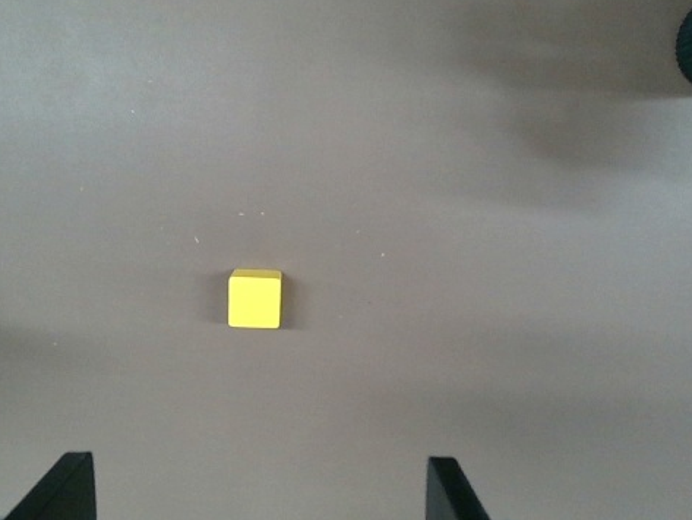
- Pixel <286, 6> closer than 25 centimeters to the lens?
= no
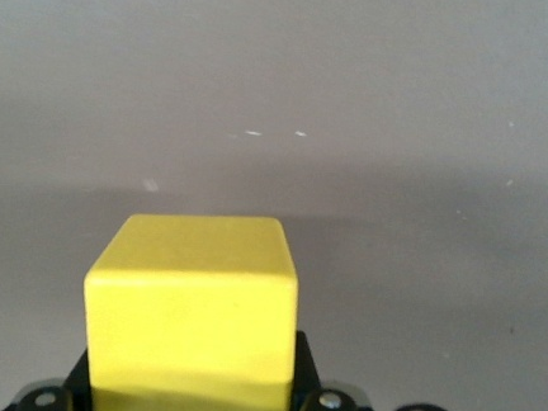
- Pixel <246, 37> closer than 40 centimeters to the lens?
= yes
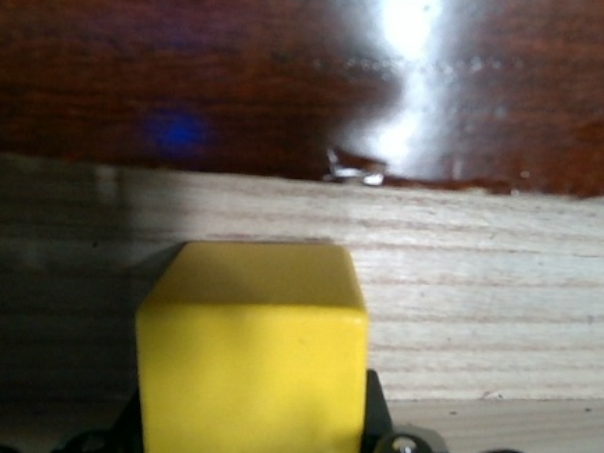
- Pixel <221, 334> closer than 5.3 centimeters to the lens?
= no
